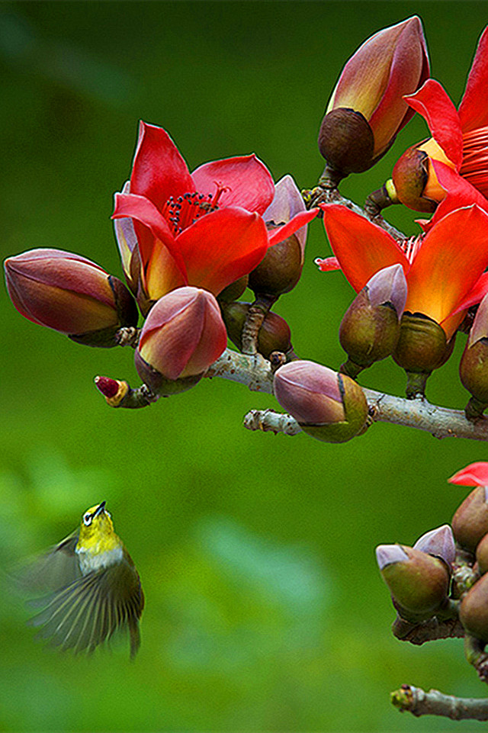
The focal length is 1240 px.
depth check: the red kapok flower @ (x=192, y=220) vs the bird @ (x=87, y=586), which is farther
It would be the bird.

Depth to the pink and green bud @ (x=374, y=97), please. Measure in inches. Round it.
26 in or so.

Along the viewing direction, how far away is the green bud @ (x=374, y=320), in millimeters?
It's roughly 612 mm from the lens.

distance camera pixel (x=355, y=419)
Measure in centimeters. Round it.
Roughly 59 cm from the viewpoint.

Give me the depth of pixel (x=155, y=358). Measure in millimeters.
586 mm or so.

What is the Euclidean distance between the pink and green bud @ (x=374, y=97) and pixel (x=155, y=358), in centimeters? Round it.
Close to 20 cm.

